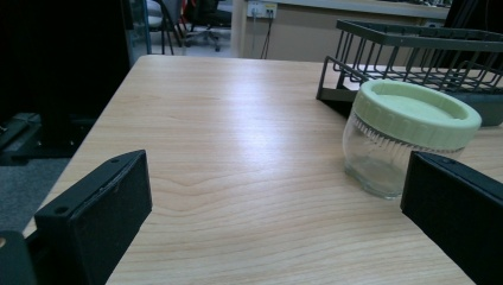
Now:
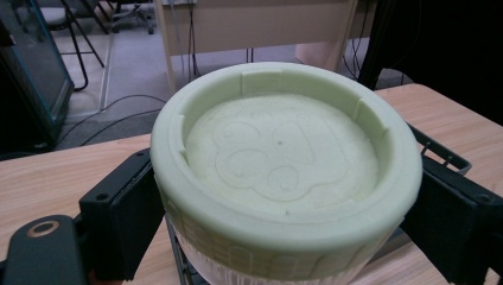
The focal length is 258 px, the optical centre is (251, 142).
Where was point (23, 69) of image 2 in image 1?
[132, 50]
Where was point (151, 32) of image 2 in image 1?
[217, 50]
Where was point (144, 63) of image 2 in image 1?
hidden
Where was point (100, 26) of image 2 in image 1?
[176, 40]
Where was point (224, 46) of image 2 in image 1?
[290, 59]
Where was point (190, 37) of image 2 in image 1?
[263, 46]
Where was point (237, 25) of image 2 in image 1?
[305, 42]
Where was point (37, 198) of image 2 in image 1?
[214, 71]
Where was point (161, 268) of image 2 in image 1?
[312, 104]
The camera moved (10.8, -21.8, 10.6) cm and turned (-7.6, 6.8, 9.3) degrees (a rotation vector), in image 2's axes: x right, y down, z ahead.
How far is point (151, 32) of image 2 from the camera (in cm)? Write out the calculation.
In image 1: (217, 50)
Lens distortion: small
With the camera's turn undone = (217, 50) rotated by (7.6, -6.8, -9.3) degrees = (164, 16)
Disparity in y = 16 - 32 = -16 px
Pixels from centre = 16 - 142 = -126 px
Depth = (focal length · move down - pixels from centre · move ahead) / disparity = (258 · (-21.8) - (-126) · 10.6) / (-16) = (-5624.4 - (-1335.6)) / (-16) = -4288.8 / (-16) = 268.1 cm
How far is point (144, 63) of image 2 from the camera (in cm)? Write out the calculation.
In image 1: hidden, so can't triangulate
Estimated depth ≈ 211.7 cm
